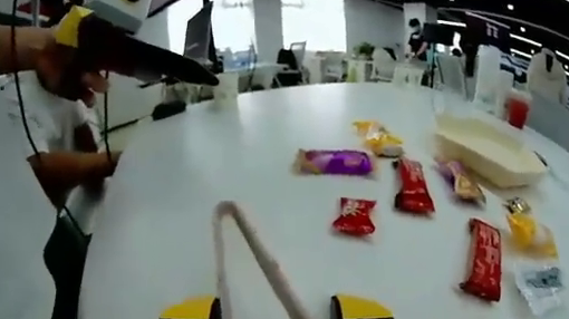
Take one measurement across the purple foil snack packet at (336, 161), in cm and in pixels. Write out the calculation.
Physical size ≈ 8.3 cm
Edges: (296, 160), (374, 163)
Apparent size = √((374 - 296)² + (163 - 160)²) = 78 px
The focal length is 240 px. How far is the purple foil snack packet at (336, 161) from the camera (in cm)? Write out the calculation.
Depth = focal length × physical size / apparent size = 240 × 8.3 / 78 = 25.5 cm
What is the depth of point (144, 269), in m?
0.144
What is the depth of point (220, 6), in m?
3.499
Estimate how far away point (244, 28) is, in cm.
388.2
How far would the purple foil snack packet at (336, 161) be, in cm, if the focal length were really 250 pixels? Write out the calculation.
Depth = focal length × physical size / apparent size = 250 × 8.3 / 78 = 26.6 cm
